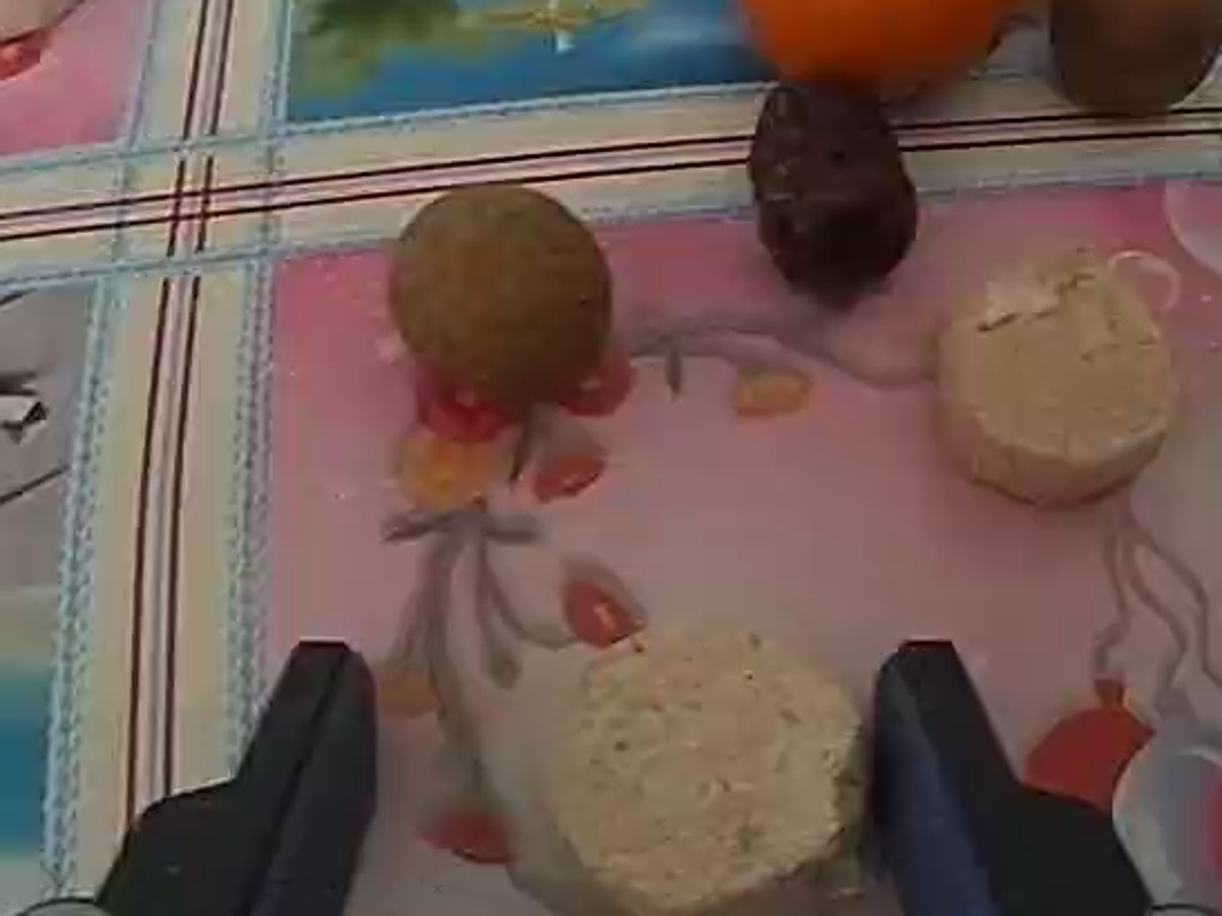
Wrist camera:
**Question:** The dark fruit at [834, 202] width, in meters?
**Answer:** about 0.018 meters

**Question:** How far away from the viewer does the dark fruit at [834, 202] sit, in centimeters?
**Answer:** about 14.9 centimeters

